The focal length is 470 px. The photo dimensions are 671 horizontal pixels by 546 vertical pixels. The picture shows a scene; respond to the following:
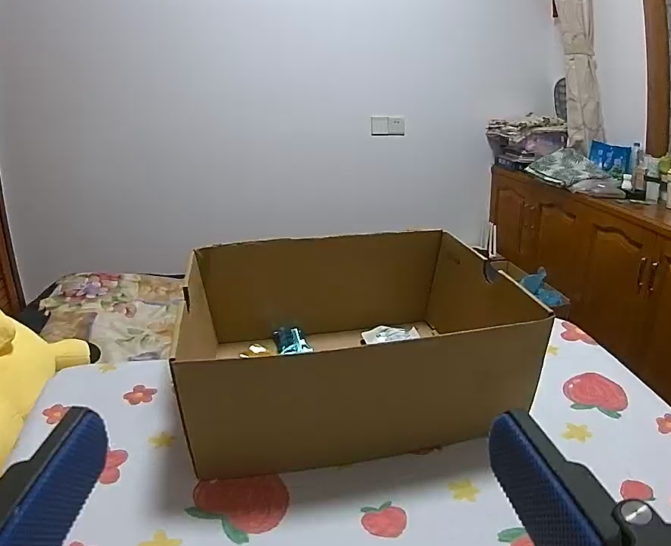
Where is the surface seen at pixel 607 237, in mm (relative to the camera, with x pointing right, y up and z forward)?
(1023, 133, 1537)

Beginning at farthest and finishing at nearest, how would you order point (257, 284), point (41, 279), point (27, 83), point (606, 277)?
point (41, 279) > point (27, 83) > point (606, 277) > point (257, 284)

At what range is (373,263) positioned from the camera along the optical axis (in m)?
0.554

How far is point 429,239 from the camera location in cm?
56.0

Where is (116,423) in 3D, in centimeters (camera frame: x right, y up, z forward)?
(-21.0, -14.7, 40.1)

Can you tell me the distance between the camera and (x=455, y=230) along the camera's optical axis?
2438 mm

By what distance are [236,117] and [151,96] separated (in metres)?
0.406

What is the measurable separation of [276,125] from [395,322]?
1.679m

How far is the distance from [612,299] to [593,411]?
1.365m

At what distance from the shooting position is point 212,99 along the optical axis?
195.2 centimetres

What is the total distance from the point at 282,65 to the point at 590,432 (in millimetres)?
1978

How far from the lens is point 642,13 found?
1475 mm

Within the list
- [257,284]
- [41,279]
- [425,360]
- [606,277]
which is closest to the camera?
[425,360]

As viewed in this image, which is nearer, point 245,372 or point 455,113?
point 245,372

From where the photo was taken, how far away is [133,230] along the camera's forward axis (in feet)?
6.826

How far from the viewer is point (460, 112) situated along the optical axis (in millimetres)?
2209

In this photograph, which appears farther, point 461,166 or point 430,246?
point 461,166

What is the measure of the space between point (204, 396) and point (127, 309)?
1042mm

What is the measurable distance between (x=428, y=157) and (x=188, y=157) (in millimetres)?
1162

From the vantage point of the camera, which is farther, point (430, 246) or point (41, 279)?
point (41, 279)

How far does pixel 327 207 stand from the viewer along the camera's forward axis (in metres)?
2.253

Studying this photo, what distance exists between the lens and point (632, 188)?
1.588 meters

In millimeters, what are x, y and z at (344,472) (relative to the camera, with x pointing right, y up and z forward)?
(9, -163, 360)
